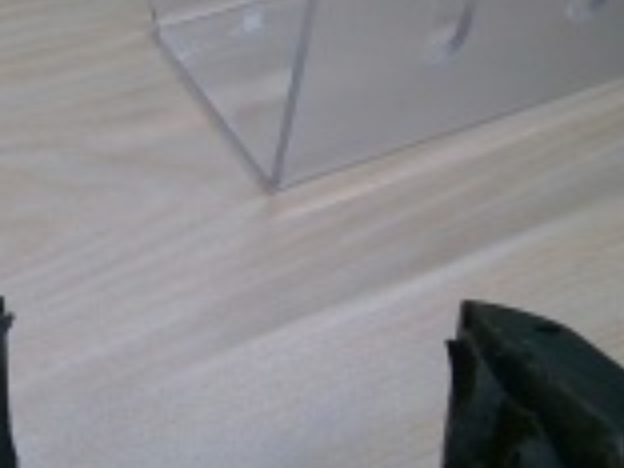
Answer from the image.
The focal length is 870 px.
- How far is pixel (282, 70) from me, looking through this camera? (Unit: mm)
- Looks like 229 millimeters.
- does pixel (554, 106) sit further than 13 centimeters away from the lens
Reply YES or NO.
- YES
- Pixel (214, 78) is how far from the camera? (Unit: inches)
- Approximately 8.9 inches.
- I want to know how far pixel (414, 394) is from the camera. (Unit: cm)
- I'd estimate 17.5 centimeters.
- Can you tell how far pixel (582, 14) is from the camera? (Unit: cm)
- The camera is 21.4 centimeters from pixel (582, 14).
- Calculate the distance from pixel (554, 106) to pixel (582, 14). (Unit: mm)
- The distance is about 30 millimeters.
